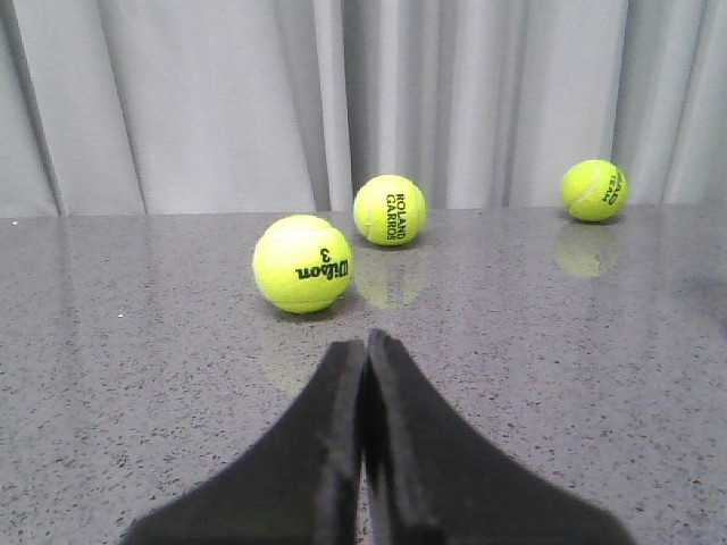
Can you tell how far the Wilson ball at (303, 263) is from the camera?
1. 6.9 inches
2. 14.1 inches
2
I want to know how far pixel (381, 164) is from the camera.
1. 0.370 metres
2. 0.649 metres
2
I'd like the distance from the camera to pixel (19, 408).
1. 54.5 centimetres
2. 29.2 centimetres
2
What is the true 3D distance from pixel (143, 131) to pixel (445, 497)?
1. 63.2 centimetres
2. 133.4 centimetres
1
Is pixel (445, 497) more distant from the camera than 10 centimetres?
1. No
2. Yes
1
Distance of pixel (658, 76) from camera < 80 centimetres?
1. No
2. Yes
2
